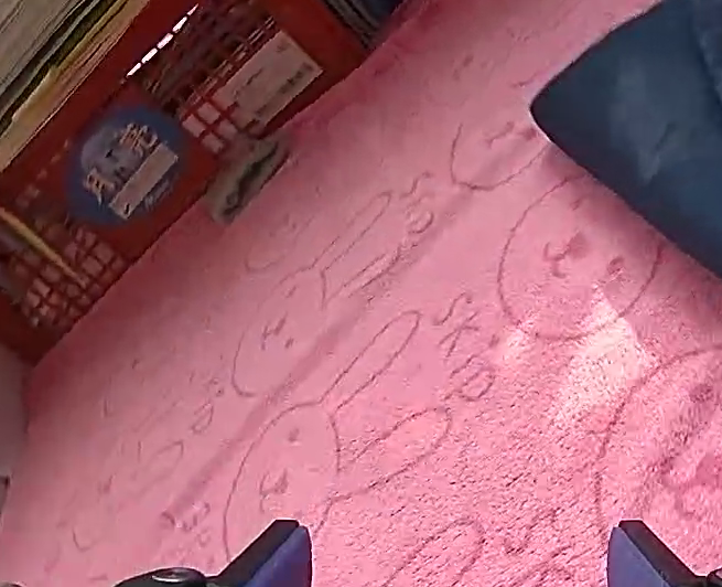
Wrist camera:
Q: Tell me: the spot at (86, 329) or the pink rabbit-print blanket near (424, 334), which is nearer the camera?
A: the pink rabbit-print blanket near (424, 334)
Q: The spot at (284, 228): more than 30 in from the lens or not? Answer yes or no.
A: no
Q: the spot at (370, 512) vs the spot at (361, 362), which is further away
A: the spot at (361, 362)
